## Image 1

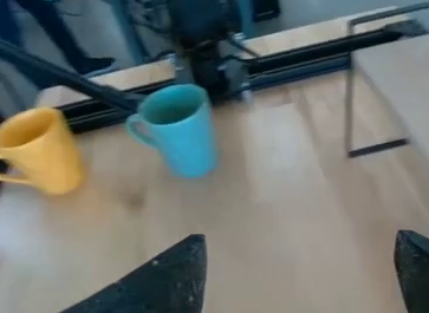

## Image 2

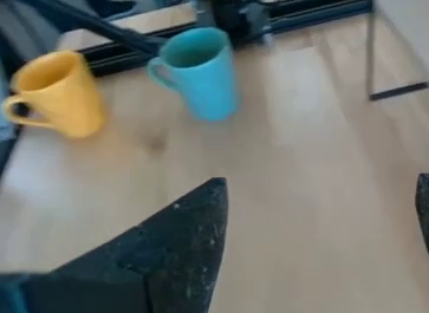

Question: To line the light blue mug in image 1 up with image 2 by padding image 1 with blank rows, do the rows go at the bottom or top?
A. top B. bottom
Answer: B

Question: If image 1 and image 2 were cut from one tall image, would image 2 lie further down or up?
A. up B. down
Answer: B

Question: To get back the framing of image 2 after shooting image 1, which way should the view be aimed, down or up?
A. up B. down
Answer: B

